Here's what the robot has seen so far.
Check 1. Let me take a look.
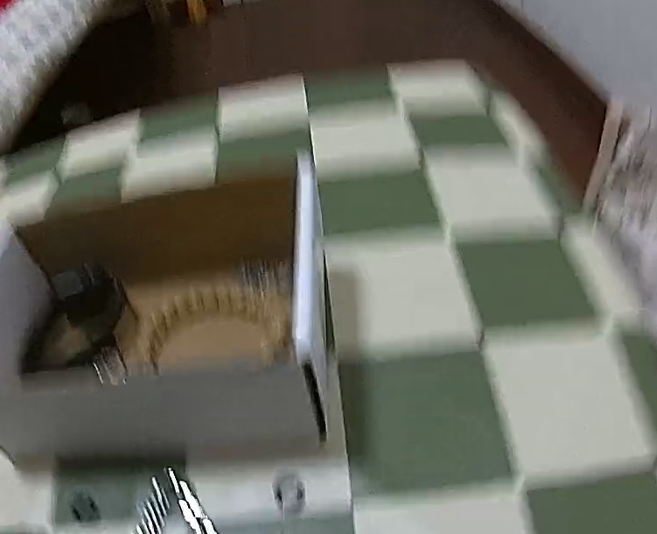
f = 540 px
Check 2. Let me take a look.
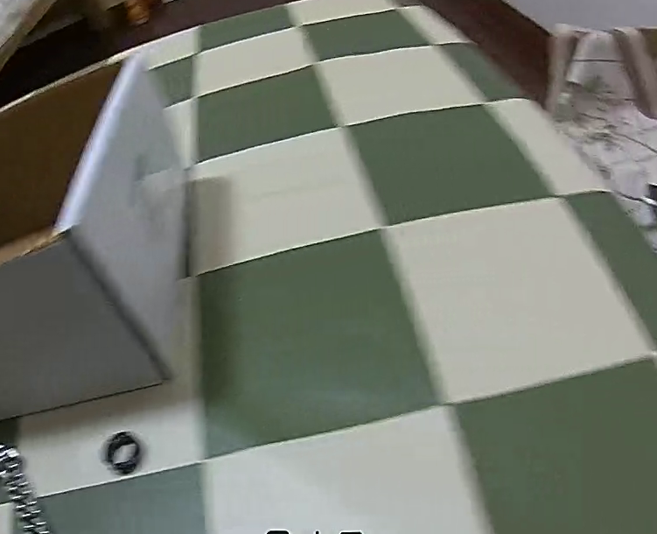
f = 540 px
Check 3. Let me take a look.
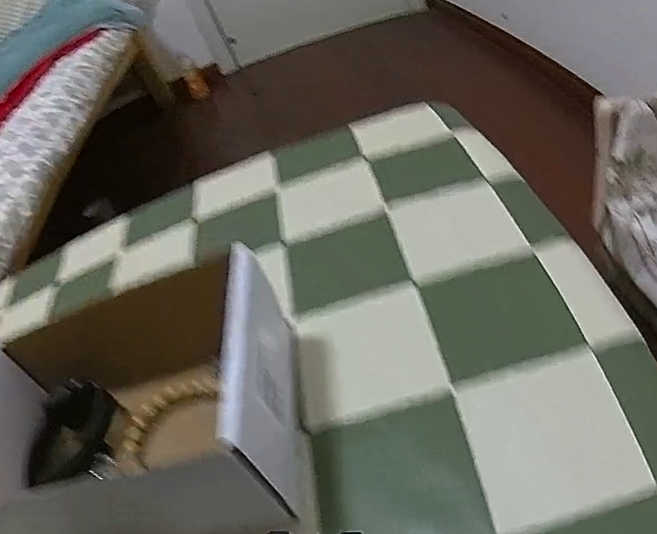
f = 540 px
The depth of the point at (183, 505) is 21 cm.
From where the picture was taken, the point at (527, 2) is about 135 cm away.
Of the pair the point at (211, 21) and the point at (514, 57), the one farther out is the point at (211, 21).
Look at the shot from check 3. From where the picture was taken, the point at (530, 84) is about 146 cm away.
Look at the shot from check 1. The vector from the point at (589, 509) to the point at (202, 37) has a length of 201 cm.
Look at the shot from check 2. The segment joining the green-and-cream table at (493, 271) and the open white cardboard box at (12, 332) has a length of 16 cm.
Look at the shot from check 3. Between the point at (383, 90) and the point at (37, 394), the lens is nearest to the point at (37, 394).
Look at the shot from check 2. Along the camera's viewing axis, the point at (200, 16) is 182 cm out.
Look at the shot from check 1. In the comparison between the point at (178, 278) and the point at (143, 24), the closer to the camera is the point at (178, 278).
